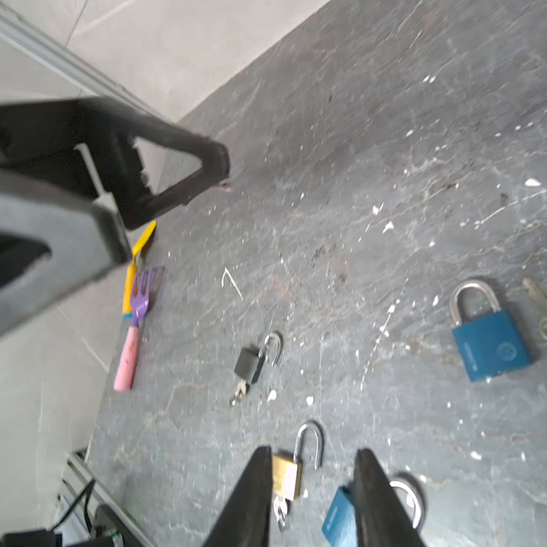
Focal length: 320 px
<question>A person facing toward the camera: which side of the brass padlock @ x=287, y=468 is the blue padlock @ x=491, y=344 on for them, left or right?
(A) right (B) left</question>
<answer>B</answer>
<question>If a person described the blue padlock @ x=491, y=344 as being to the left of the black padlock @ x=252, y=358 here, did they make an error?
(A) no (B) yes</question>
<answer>B</answer>
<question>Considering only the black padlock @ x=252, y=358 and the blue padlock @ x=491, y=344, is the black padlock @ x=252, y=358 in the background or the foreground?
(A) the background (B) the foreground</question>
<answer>A</answer>
